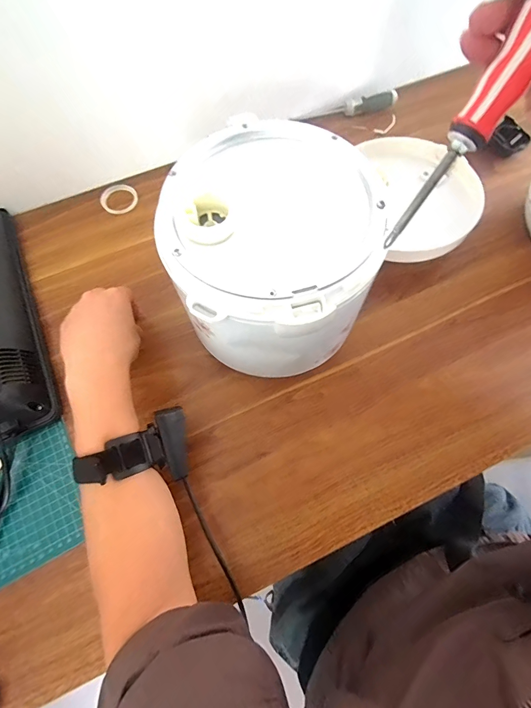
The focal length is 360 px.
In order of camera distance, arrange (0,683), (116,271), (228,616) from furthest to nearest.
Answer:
(116,271), (0,683), (228,616)

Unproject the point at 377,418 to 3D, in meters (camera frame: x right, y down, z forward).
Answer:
(0.133, 0.076, 0.426)

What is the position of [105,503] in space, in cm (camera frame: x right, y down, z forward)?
(-13.8, 13.0, 31.2)

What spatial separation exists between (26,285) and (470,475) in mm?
611

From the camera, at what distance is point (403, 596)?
0.383m

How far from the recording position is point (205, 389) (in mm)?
440

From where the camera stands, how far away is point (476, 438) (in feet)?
1.362

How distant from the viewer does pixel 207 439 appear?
1.376ft

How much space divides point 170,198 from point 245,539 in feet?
1.124

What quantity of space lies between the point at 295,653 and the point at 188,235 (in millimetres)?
531

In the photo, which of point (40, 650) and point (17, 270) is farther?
point (17, 270)

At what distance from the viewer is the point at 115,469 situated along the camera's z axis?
0.313 meters

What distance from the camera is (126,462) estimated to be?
0.315 m

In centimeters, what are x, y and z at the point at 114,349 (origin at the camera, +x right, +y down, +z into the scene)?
(-14.4, -0.5, 34.4)

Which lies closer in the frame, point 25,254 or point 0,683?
point 0,683

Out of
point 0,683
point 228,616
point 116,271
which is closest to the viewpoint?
point 228,616

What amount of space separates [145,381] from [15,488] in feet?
0.586

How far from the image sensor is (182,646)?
25.0 cm

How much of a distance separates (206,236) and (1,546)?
386 mm

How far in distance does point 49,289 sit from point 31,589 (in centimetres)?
36.1

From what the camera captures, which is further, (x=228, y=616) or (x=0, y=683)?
(x=0, y=683)

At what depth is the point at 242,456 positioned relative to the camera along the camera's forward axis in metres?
0.409

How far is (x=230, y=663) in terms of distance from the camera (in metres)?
0.239
